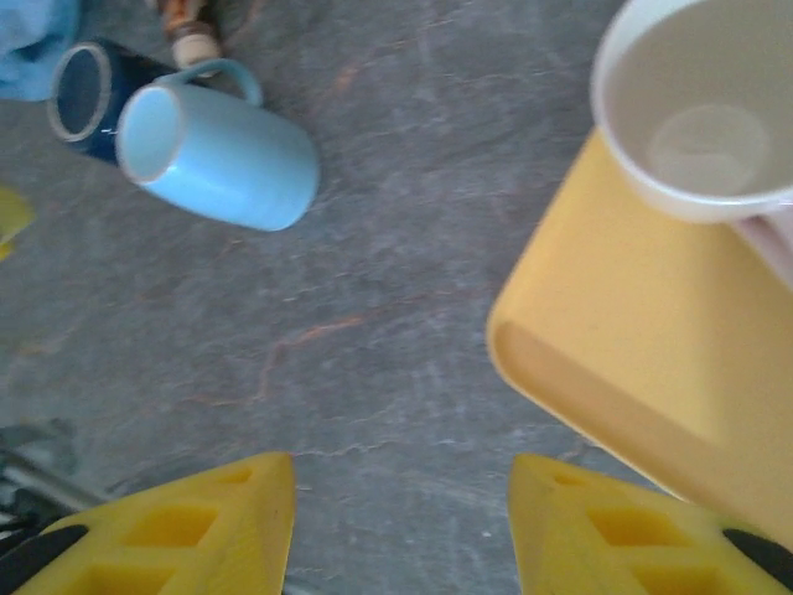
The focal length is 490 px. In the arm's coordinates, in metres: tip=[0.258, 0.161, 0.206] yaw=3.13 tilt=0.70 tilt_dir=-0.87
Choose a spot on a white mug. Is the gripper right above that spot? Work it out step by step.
White mug: pixel (692, 81)
Spot straight below the gripper: (572, 376)
Offset right in the image ≈ 0.058 m
Offset up in the image ≈ 0.134 m
Image right, in the arm's axes = (cos(yaw), sin(yaw)) = (cos(3.13), sin(3.13)) = (-1.000, 0.012)
Image up, in the arm's axes = (-sin(yaw), cos(yaw)) = (-0.012, -1.000)
Move = offset right * image right + offset up * image up = 0.058 * (-1.000, 0.012) + 0.134 * (-0.012, -1.000) = (-0.060, -0.133) m
Goal = tip + move = (0.258, 0.161) + (-0.060, -0.133) = (0.198, 0.028) m
Length of the move = sqrt((-0.060)^2 + (-0.133)^2) = 0.146 m
Lined up (within 0.02 m)? 0.146 >= 0.02, so no
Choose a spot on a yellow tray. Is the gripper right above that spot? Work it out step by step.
Yellow tray: pixel (639, 322)
Spot straight below the gripper: (572, 376)
Offset right in the image ≈ 0.034 m
Offset up in the image ≈ 0.028 m
Image right, in the arm's axes = (cos(yaw), sin(yaw)) = (cos(3.13), sin(3.13)) = (-1.000, 0.012)
Image up, in the arm's axes = (-sin(yaw), cos(yaw)) = (-0.012, -1.000)
Move = offset right * image right + offset up * image up = 0.034 * (-1.000, 0.012) + 0.028 * (-0.012, -1.000) = (-0.034, -0.028) m
Goal = tip + move = (0.258, 0.161) + (-0.034, -0.028) = (0.224, 0.133) m
Length of the move = sqrt((-0.034)^2 + (-0.028)^2) = 0.044 m
Lined up (within 0.02 m)? 0.044 >= 0.02, so no
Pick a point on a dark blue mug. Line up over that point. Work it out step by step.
Dark blue mug: pixel (100, 73)
Spot straight below the gripper: (572, 376)
Offset right in the image ≈ -0.288 m
Offset up in the image ≈ 0.197 m
Image right, in the arm's axes = (cos(yaw), sin(yaw)) = (cos(3.13), sin(3.13)) = (-1.000, 0.012)
Image up, in the arm's axes = (-sin(yaw), cos(yaw)) = (-0.012, -1.000)
Move = offset right * image right + offset up * image up = -0.288 * (-1.000, 0.012) + 0.197 * (-0.012, -1.000) = (0.286, -0.200) m
Goal = tip + move = (0.258, 0.161) + (0.286, -0.200) = (0.544, -0.039) m
Length of the move = sqrt(0.286^2 + (-0.200)^2) = 0.349 m
Lined up before moving (within 0.02 m)? 0.349 >= 0.02, so no
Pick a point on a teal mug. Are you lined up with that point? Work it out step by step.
Teal mug: pixel (205, 149)
Spot straight below the gripper: (572, 376)
Offset right in the image ≈ -0.181 m
Offset up in the image ≈ 0.126 m
Image right, in the arm's axes = (cos(yaw), sin(yaw)) = (cos(3.13), sin(3.13)) = (-1.000, 0.012)
Image up, in the arm's axes = (-sin(yaw), cos(yaw)) = (-0.012, -1.000)
Move = offset right * image right + offset up * image up = -0.181 * (-1.000, 0.012) + 0.126 * (-0.012, -1.000) = (0.179, -0.128) m
Goal = tip + move = (0.258, 0.161) + (0.179, -0.128) = (0.437, 0.033) m
Length of the move = sqrt(0.179^2 + (-0.128)^2) = 0.220 m
Lined up (within 0.02 m)? 0.220 >= 0.02, so no
